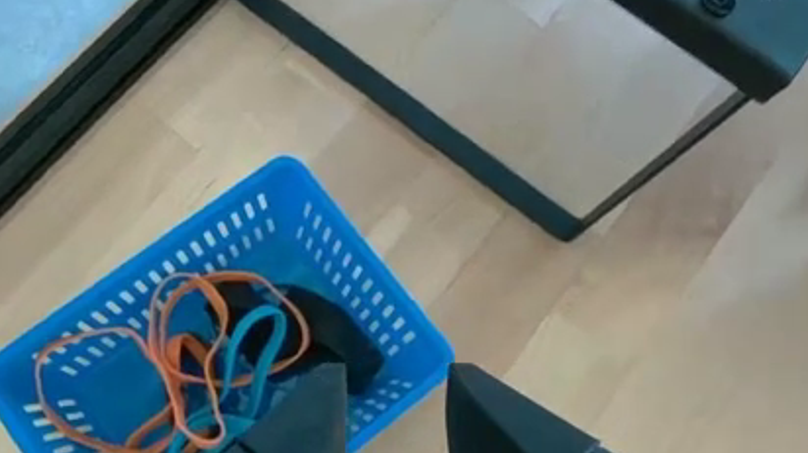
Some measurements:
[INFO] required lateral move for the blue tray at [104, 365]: Left.
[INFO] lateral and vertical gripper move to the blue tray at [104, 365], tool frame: Left: 0.118 m and down: 0.081 m.
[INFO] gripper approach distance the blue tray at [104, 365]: 0.166 m.
